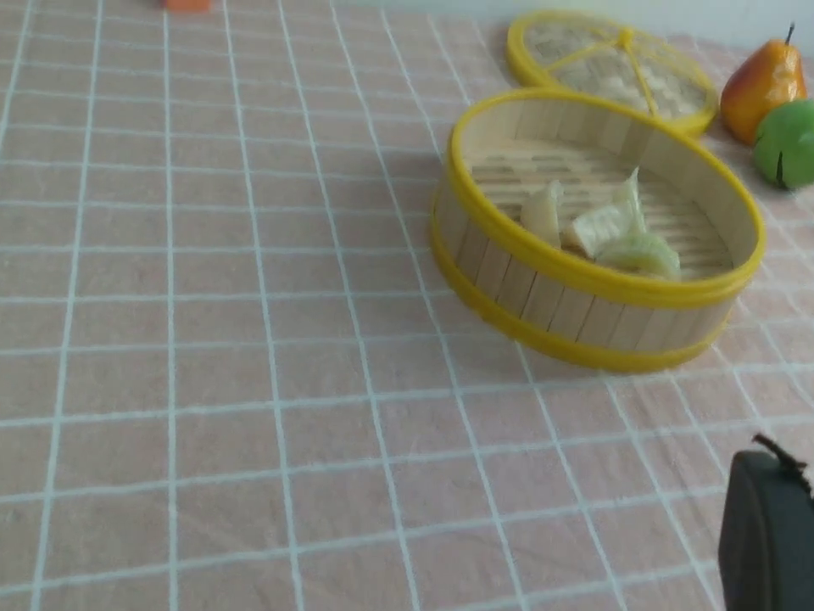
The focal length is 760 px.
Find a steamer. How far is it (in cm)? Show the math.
Location: (551, 294)
Opposite edges: (445, 165), (735, 300)
Span in pixels = √((735 − 445)² + (300 − 165)²) = 320 px
Real span ≈ 19.6 cm
Distance = focal length × real span ÷ span in pixels = 760 × 19.6 ÷ 320 = 46.6 cm
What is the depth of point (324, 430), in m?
0.392
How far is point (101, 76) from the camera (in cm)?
57.3
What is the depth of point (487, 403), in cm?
44.3
